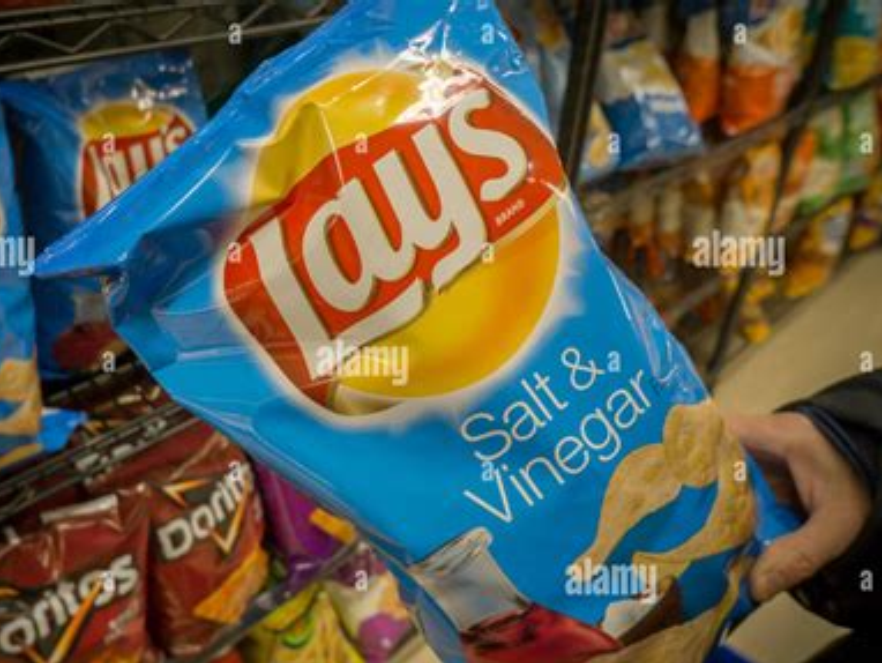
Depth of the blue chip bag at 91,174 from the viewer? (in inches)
30.1 in.
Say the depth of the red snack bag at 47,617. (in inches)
31.6 in.
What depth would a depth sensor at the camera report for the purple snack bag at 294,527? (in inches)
40.4 in.
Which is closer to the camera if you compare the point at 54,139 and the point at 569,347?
The point at 569,347.
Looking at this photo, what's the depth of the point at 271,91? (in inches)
21.0 in.
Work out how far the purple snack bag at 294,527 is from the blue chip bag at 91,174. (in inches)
17.8 in.
